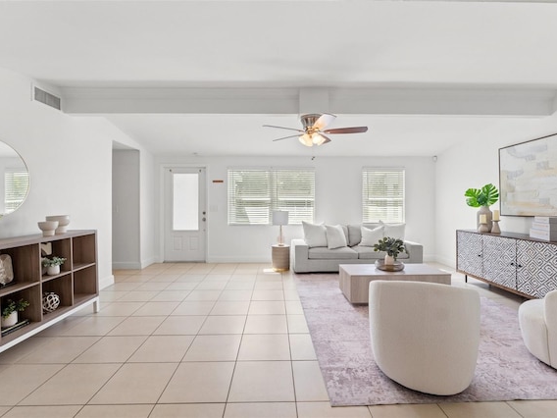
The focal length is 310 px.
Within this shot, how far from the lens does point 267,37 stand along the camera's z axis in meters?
2.68

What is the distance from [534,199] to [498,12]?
9.87ft

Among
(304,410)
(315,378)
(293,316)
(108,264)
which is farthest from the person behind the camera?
(108,264)

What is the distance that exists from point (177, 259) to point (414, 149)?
5.74 m

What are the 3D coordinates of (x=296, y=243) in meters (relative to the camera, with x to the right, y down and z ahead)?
(0.35, 0.68, 5.97)

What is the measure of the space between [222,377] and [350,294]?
2.09 meters

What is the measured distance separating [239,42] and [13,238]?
286 centimetres

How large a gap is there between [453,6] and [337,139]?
3790 mm

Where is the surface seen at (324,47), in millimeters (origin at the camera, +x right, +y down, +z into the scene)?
(426, -1506, 2857)

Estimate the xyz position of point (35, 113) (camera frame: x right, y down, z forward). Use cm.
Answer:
(-276, -109, 350)

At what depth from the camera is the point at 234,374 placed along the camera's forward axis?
2.33m

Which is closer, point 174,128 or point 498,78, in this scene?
point 498,78

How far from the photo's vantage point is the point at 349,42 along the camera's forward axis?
2.75 metres

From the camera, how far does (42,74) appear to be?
3.40 meters

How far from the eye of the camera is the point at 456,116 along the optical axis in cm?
411

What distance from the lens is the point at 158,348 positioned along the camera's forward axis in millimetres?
2770

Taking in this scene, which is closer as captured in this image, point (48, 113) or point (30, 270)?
point (30, 270)

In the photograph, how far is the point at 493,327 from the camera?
3163 millimetres

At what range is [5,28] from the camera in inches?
98.5

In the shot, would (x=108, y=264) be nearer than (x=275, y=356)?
No

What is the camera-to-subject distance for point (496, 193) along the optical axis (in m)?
4.84

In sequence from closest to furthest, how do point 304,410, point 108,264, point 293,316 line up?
point 304,410
point 293,316
point 108,264

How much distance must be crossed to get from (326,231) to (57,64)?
4.79m
